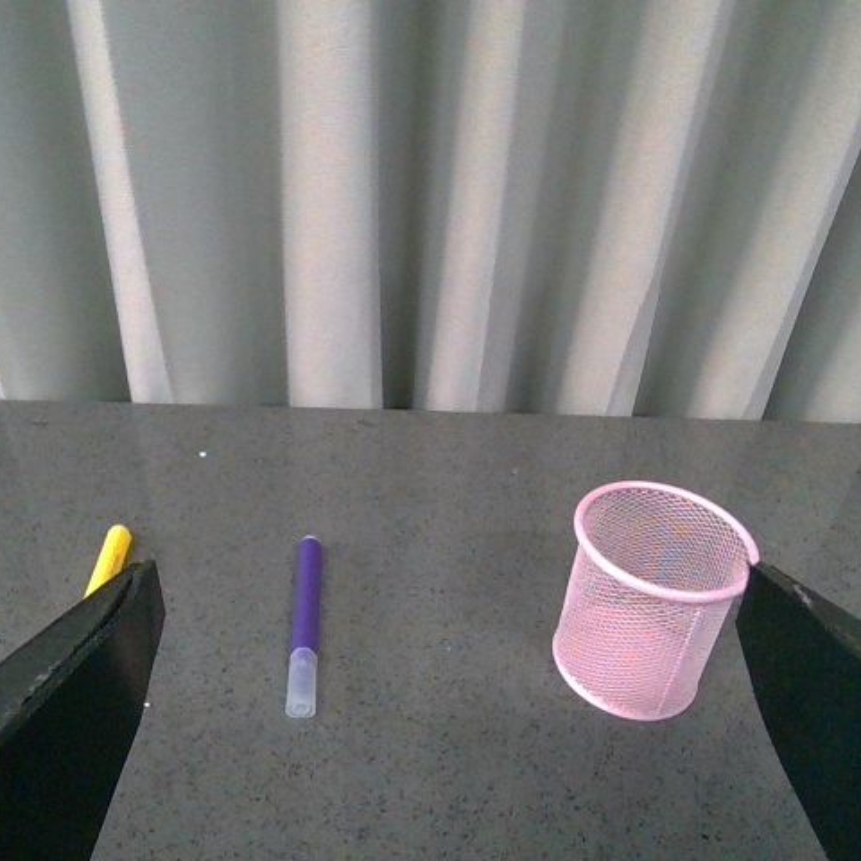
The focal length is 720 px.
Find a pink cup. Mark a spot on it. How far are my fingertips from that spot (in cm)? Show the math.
Where the fingertips would meet: at (441, 591), depth ≈ 10.2 cm
Pink cup: at (657, 600), depth ≈ 31.9 cm
Ahead = object depth - fingertip depth = 31.9 - 10.2 = 21.7 cm
Right of the fingertips ≈ 11.6 cm
Down from the fingertips ≈ 5.0 cm
Straight-line distance = √(ahead² + right² + down²) = √(21.7² + 11.6² + 5.0²) = 25.1 cm
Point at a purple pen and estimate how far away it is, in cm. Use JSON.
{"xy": [305, 603], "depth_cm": 43.2}
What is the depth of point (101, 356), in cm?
66.6
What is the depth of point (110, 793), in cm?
8.7
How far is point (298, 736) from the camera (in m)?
0.36
